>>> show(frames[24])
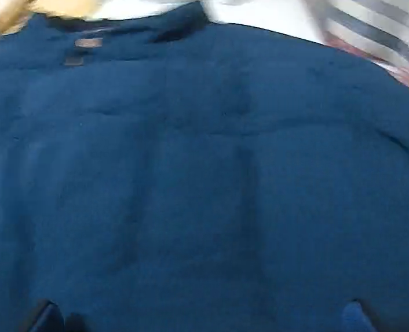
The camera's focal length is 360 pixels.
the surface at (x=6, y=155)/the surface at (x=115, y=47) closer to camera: The surface at (x=6, y=155).
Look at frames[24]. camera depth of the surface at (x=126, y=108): 8.0 inches.
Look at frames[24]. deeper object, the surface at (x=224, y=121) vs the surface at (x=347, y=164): The surface at (x=224, y=121).
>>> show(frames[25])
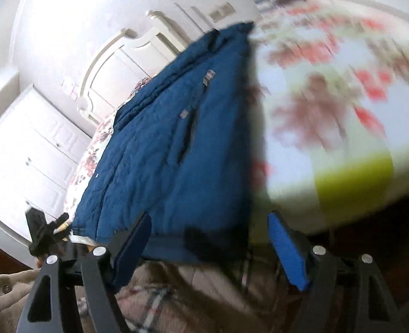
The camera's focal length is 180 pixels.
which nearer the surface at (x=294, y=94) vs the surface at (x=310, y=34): The surface at (x=294, y=94).
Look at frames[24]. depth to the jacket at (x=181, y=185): 6.3 inches.
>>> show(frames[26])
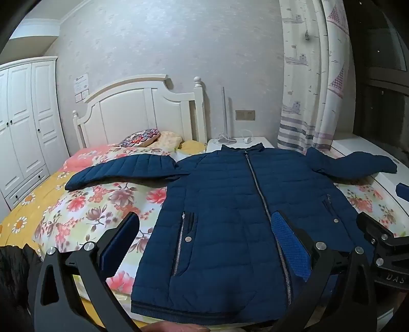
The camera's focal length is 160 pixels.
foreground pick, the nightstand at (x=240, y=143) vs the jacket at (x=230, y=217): The jacket.
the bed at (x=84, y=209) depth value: 12.8 inches.
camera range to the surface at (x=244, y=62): 41.5 inches.
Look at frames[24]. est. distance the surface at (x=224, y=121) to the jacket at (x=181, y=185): 2.1 inches.
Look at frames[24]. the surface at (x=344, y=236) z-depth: 5.4 inches.
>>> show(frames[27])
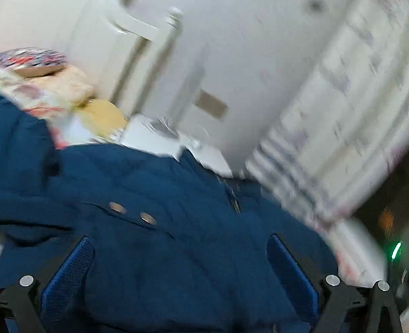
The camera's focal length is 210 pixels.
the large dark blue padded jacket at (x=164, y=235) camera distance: 8.1 inches.
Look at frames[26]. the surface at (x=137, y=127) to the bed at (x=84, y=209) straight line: 46.5 inches.
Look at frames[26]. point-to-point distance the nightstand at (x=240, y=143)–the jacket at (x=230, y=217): 38.2 inches.
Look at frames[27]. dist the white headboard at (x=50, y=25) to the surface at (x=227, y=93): 39.1 inches.
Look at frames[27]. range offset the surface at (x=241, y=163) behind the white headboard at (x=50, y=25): 24.6 inches.
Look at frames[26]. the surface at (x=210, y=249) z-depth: 10.1 inches.
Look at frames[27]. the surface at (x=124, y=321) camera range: 4.2 inches.
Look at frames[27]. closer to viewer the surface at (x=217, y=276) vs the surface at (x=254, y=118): The surface at (x=217, y=276).
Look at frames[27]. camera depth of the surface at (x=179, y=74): 37.1 inches.
